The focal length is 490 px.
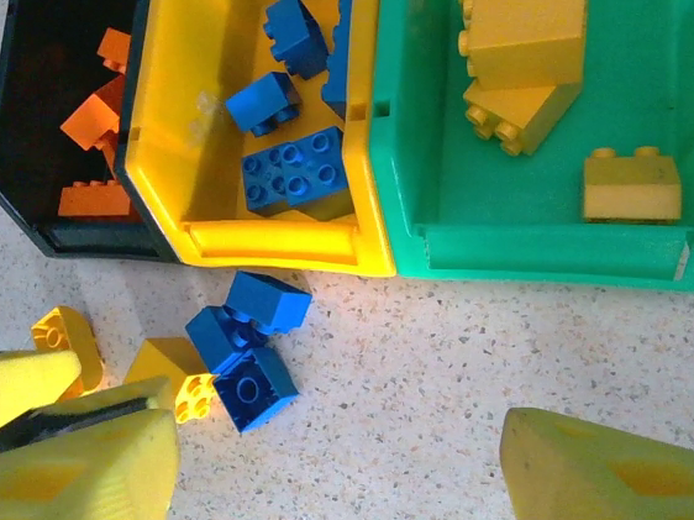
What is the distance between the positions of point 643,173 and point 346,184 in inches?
4.63

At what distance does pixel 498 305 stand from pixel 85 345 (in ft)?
0.854

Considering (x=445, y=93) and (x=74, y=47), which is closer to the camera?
(x=445, y=93)

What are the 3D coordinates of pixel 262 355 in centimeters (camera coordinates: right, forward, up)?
(-4.4, 25.2, -5.0)

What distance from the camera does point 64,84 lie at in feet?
1.001

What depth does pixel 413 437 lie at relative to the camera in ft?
0.773

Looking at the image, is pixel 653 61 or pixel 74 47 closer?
pixel 653 61

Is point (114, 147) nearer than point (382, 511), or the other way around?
point (382, 511)

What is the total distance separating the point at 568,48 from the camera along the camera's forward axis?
0.170 meters

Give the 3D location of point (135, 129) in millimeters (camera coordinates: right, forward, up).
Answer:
(-99, 222, 61)

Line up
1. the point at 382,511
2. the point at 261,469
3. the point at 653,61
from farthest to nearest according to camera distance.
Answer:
the point at 261,469
the point at 382,511
the point at 653,61

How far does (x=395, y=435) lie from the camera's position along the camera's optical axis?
239mm

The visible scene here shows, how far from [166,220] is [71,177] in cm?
12.4

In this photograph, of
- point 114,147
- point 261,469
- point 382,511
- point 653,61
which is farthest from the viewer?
point 114,147

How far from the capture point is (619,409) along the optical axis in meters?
0.204

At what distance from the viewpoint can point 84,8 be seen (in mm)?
308

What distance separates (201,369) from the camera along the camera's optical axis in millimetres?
265

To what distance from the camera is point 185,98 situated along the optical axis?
242 millimetres

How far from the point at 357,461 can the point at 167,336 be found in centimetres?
14.2

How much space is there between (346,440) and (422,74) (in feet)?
0.587

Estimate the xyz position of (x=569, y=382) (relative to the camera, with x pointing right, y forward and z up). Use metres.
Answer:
(0.097, 0.213, -0.053)

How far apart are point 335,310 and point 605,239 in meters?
0.135

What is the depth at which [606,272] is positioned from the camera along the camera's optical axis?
18.1 cm
